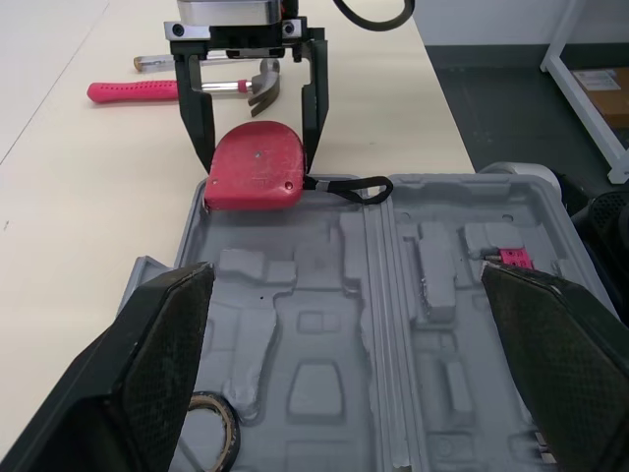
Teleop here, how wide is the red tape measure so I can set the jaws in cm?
5.6 cm.

